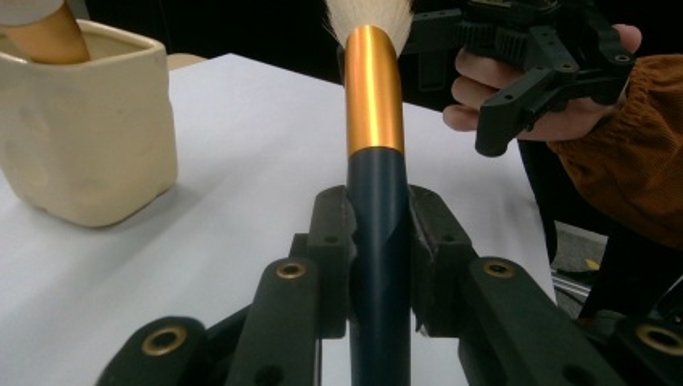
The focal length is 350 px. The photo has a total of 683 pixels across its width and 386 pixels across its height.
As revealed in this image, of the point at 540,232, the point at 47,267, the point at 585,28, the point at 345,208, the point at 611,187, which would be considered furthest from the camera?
the point at 540,232

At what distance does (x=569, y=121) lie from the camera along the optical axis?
234 mm

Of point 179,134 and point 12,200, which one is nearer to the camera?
point 12,200

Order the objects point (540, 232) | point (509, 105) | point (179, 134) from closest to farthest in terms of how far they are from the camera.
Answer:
point (509, 105)
point (540, 232)
point (179, 134)

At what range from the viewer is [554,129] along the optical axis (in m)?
0.24

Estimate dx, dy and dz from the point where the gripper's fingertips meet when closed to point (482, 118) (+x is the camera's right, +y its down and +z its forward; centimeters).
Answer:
(4.6, -3.7, 2.5)

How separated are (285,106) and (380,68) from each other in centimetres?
37.1

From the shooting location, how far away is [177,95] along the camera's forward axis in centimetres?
42.3

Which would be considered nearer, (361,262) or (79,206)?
(361,262)

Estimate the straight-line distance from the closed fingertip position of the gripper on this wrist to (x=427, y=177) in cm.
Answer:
26.3

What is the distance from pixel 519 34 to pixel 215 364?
20.1cm

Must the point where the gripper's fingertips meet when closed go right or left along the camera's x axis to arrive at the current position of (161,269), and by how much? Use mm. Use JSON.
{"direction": "left", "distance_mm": 120}

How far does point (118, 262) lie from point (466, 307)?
8.56 inches

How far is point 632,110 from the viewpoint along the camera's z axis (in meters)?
0.24

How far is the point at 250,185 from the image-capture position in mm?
300

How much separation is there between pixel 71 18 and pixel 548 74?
0.22 meters

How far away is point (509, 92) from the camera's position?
0.457 feet

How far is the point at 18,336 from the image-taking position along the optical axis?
0.17m

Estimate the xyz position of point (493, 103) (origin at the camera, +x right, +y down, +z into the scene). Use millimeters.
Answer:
(59, -35, 136)

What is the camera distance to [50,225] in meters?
0.23

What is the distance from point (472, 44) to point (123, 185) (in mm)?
233

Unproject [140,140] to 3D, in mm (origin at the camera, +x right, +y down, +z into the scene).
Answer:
(-129, -34, 222)

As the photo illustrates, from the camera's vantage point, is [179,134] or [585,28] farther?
[179,134]

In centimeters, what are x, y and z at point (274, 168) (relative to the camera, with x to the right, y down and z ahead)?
(-6.3, -2.4, 32.8)

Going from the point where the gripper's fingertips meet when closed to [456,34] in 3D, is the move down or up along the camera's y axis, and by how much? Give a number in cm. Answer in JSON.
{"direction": "up", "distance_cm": 10.1}

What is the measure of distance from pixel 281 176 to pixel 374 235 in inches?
9.81

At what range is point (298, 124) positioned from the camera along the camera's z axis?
41.4 centimetres
